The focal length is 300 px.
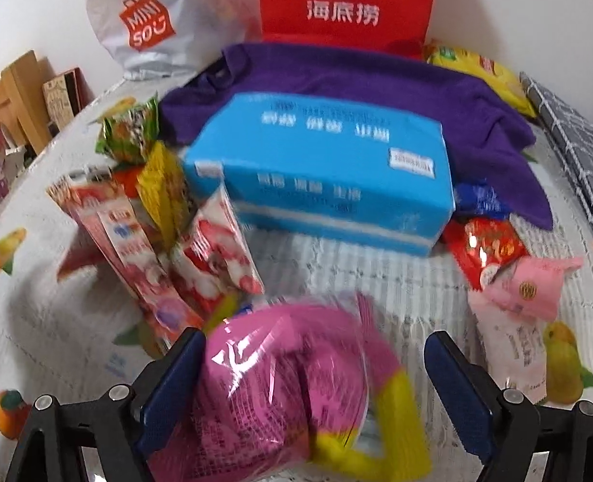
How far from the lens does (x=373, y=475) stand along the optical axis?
0.071m

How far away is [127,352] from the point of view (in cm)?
14.3

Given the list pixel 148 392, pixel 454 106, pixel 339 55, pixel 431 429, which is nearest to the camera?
pixel 148 392

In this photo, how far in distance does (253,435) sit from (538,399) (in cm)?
16.1

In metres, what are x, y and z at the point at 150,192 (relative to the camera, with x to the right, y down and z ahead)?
(-0.094, -0.032, 0.173)

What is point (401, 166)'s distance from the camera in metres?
0.148

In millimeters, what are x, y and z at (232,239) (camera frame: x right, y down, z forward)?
(-33, -1, 153)

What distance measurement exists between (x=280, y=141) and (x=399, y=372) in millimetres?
132

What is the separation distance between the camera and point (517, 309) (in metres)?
0.131

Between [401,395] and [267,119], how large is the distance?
16.4cm

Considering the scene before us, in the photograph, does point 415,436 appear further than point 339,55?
No

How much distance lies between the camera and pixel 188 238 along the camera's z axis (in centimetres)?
16.2

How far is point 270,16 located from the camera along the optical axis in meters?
0.326

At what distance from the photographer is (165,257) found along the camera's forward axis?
0.166 meters

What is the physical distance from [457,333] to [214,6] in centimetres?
46.7

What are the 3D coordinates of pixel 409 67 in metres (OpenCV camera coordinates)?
(0.144, -0.230, 0.322)

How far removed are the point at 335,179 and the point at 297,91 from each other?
0.215 meters

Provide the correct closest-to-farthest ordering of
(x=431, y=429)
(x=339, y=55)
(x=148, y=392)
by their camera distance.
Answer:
(x=148, y=392), (x=431, y=429), (x=339, y=55)

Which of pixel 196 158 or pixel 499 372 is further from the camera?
pixel 196 158

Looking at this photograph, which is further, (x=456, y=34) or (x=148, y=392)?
(x=456, y=34)

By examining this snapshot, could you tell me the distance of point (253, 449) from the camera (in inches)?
2.89

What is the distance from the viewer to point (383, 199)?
14.7cm

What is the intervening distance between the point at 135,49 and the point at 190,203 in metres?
0.372
